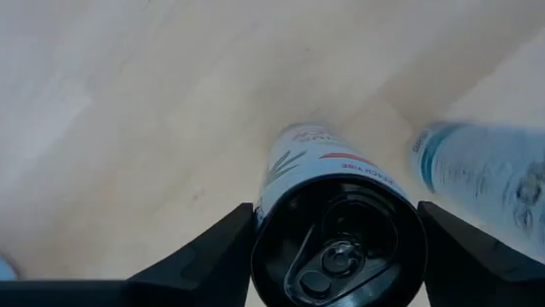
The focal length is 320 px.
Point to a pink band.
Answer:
(341, 155)

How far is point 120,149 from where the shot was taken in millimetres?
253

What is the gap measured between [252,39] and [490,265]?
20.6 cm

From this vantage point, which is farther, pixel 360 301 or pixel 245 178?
pixel 245 178

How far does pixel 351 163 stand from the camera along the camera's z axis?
0.327 ft

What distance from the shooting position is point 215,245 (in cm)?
7.4

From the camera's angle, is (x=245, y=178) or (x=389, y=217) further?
(x=245, y=178)

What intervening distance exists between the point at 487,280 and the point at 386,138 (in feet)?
0.605

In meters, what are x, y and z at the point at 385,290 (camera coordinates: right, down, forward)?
(0.033, 0.040, 0.090)

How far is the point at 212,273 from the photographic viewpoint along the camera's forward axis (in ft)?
0.214

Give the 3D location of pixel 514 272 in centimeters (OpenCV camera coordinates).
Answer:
(4.6, 2.3, 5.7)

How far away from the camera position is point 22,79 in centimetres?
25.0

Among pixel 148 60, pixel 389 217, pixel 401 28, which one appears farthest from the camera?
pixel 148 60

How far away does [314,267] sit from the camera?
0.091 metres

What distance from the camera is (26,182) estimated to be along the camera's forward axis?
26.6 cm

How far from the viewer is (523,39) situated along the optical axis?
0.695ft

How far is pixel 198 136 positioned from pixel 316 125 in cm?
8.9

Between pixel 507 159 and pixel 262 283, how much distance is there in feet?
0.448
